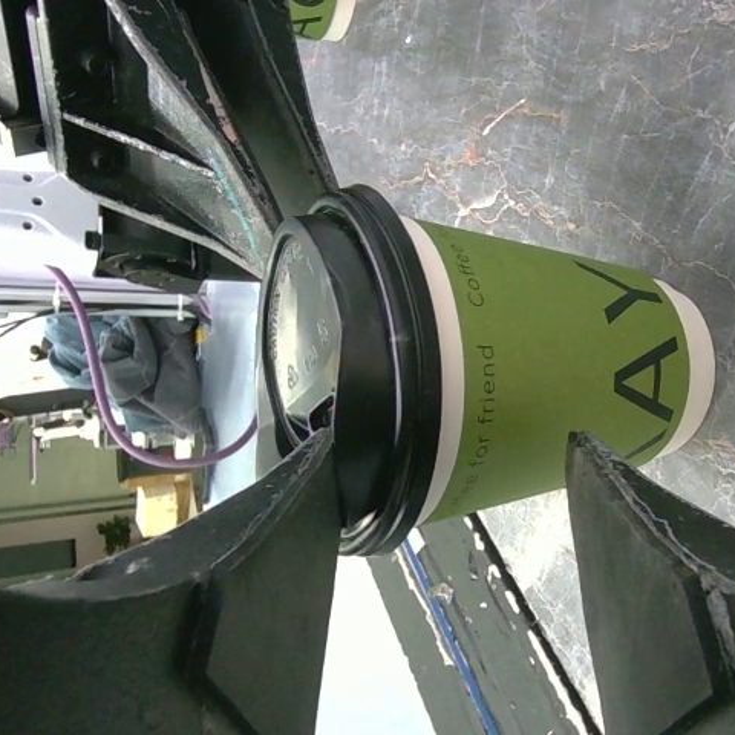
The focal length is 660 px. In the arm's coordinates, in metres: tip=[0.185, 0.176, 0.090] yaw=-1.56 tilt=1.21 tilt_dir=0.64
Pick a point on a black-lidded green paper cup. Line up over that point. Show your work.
Black-lidded green paper cup: at (476, 343)
Spot straight below the gripper: (506, 439)
Gap right in the picture ≈ 0.006 m, ignoring height (the point only appears left of the landing spot because of the viewpoint)
Gap up in the picture ≈ 0.022 m
Picture right, in the arm's axes = (cos(yaw), sin(yaw)) = (cos(-1.56), sin(-1.56)) = (0.011, -1.000)
Picture up, in the arm's axes = (-sin(yaw), cos(yaw)) = (1.000, 0.011)
Move = gap right * picture right + gap up * picture up = 0.006 * (0.011, -1.000) + 0.022 * (1.000, 0.011) = (0.022, -0.006) m
Goal = tip + move = (0.185, 0.176) + (0.022, -0.006) = (0.207, 0.170) m
Distance to move = sqrt(0.022^2 + (-0.006)^2) = 0.023 m
Lined up already (within 0.02 m)? 0.023 >= 0.02, so no
